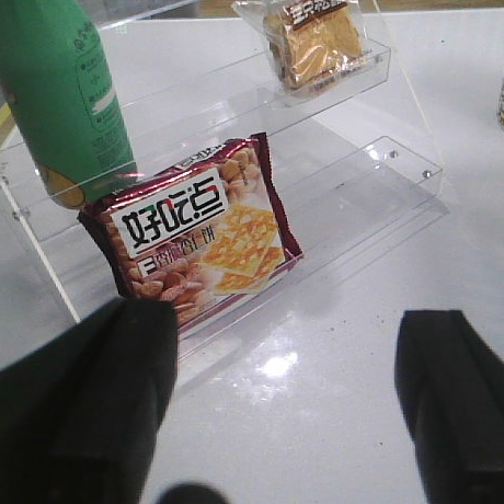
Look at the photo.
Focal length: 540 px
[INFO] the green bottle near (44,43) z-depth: 308 millimeters
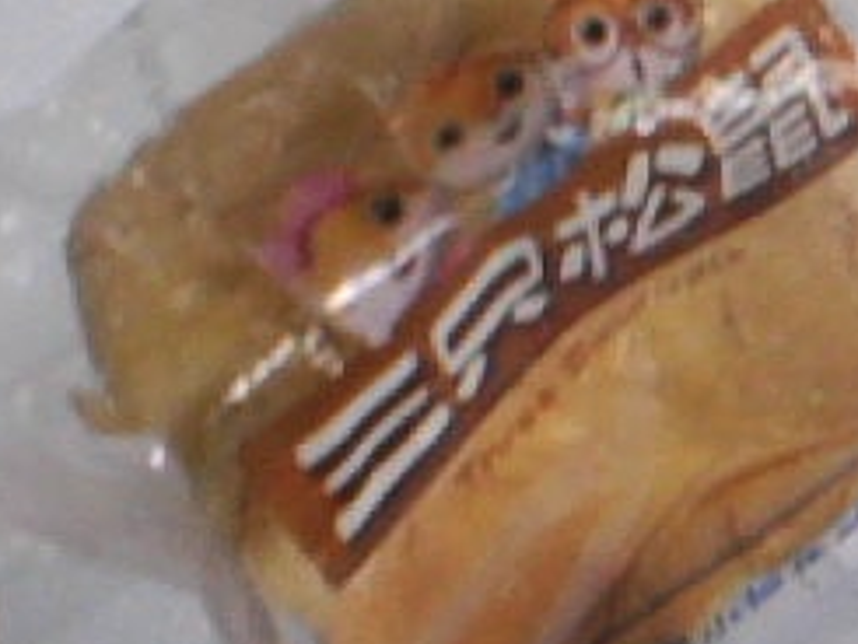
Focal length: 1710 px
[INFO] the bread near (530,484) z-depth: 155 millimeters
